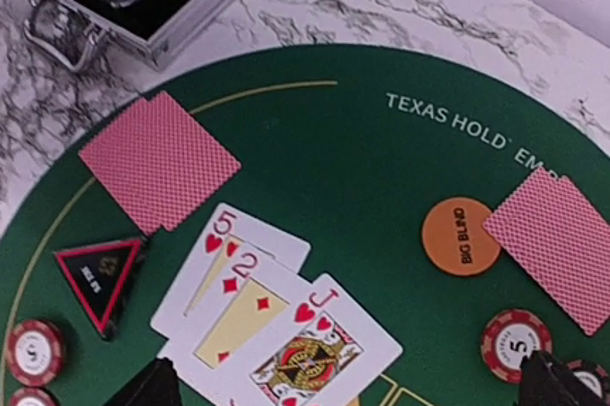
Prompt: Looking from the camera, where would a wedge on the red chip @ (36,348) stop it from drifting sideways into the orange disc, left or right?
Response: right

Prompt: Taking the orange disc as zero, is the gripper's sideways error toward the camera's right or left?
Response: left

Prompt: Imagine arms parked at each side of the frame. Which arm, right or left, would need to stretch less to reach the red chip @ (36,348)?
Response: left

